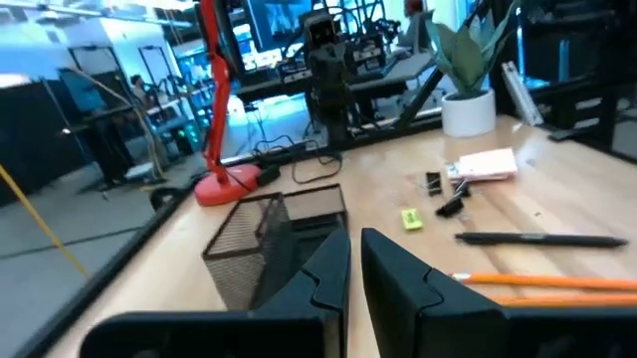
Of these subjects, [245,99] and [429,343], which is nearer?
[429,343]

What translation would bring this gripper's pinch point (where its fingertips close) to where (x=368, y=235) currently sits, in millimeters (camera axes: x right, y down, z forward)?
(4, -3, -12)

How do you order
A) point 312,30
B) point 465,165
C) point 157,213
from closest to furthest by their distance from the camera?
1. point 465,165
2. point 312,30
3. point 157,213

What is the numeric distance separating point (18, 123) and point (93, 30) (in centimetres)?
139.6

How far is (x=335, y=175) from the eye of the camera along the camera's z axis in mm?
611

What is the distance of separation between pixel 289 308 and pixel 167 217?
64.1 centimetres

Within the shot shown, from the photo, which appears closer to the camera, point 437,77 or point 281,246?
point 281,246

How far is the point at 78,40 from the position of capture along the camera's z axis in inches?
152.29

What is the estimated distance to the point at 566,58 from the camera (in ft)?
2.23

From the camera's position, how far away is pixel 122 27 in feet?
12.90

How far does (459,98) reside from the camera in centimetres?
64.4

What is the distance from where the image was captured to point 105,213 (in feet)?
10.89

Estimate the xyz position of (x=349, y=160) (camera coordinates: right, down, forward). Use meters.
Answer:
(0.059, -0.046, 0.665)

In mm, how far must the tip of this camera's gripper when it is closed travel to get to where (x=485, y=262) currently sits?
262

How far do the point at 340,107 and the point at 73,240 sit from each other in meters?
3.19

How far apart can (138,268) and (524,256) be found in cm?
49.9

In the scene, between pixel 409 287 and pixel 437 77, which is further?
pixel 437 77

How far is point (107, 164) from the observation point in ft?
12.49

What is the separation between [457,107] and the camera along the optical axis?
605 millimetres

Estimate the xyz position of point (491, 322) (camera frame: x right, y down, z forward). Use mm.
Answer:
(20, 16, 37)

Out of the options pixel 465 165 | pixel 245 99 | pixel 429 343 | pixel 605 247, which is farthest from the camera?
pixel 245 99

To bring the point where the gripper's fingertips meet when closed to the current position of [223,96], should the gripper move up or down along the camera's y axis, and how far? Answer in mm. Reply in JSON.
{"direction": "up", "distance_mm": 159}

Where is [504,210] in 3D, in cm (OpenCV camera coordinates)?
(21.9, 3.3, 38.3)

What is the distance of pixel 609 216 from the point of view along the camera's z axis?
1.072 ft

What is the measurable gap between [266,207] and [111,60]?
462.8 cm

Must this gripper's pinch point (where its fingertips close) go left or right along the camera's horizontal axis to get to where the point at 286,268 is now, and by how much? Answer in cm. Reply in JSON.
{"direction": "left", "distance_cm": 4.5}

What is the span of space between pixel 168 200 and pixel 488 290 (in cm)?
61.7
